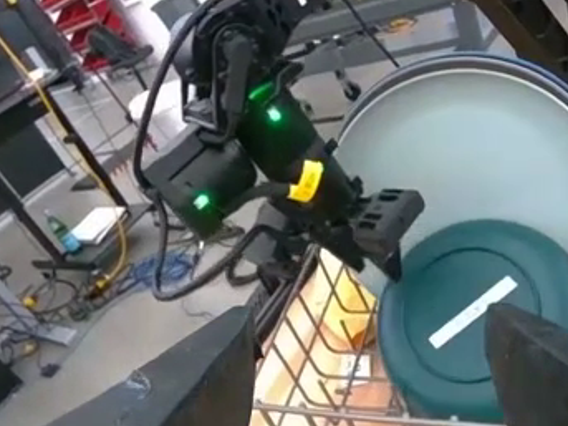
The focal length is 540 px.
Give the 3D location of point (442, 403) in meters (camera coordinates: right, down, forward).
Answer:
(0.133, 0.160, 0.434)

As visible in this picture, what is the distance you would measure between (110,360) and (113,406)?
2347mm

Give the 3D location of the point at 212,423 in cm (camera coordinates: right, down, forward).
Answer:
(-1.0, 3.0, 7.6)

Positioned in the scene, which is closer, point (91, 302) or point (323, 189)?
point (323, 189)

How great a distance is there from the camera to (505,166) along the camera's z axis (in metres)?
0.469

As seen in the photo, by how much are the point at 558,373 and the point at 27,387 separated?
2639 millimetres

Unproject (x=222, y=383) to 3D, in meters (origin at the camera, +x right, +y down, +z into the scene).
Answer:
(-0.009, 0.026, 0.081)

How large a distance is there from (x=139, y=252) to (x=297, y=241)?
2661mm

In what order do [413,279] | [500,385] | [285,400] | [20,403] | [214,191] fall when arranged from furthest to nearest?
[20,403] → [285,400] → [413,279] → [214,191] → [500,385]

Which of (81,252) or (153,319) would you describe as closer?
(153,319)

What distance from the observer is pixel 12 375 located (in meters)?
2.371

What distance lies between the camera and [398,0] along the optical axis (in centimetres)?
249.8

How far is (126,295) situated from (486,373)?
2.411m

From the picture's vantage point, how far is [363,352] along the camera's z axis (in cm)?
61.3

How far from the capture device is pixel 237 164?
0.402m

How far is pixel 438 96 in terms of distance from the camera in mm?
472

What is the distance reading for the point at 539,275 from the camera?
43.8 centimetres

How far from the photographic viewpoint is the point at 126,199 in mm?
3473

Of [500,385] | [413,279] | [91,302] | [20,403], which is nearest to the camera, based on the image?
[500,385]

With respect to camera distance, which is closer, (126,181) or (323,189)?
(323,189)

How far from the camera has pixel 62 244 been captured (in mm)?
3017

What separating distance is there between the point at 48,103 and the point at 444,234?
261.7 cm

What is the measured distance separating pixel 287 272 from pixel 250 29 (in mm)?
184
